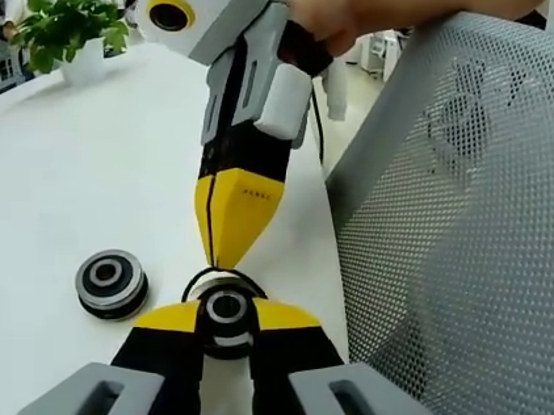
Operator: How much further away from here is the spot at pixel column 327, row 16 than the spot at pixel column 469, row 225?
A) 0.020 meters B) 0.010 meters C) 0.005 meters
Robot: A
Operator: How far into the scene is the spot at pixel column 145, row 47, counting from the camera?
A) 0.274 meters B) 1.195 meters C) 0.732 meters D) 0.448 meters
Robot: B
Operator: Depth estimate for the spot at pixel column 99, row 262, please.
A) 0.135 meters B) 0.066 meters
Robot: A
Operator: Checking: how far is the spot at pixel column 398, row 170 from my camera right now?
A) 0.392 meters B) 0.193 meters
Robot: B
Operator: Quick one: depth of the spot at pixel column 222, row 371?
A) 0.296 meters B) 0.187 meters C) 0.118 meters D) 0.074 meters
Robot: C
